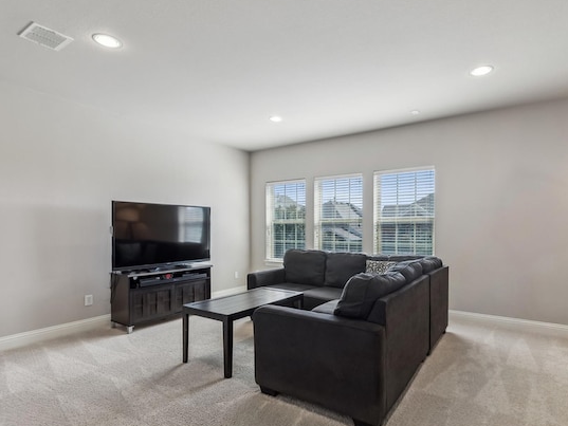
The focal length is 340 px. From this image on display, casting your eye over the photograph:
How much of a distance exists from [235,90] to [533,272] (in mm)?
3958

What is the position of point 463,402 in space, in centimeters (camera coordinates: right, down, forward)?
(125, 131, 230)

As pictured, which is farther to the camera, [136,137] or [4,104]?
[136,137]

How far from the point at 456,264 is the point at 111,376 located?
3994 mm

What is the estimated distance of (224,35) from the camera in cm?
254

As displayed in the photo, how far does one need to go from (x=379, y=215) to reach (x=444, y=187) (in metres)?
1.02

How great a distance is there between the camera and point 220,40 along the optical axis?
2610mm

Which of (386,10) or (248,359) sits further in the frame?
(248,359)

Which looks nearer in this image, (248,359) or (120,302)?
(248,359)

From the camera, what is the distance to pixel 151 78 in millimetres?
3341

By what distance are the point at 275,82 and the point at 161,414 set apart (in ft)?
9.59

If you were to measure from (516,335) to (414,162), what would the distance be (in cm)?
244

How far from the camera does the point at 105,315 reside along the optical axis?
4355mm

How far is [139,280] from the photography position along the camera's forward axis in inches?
163

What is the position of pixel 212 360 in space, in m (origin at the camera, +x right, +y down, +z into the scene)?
(-0.64, 1.33, 3.11)

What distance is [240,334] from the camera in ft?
12.6

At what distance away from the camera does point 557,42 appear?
2.50 metres

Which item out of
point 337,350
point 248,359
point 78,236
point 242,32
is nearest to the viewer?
point 337,350

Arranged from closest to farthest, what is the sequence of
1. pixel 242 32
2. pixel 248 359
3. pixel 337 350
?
pixel 337 350, pixel 242 32, pixel 248 359

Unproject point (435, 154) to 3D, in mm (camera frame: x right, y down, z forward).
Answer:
(2069, -794, 4492)

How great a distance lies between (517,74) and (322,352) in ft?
10.1

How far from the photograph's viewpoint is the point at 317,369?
2.19 metres

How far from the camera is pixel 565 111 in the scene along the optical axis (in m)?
3.63
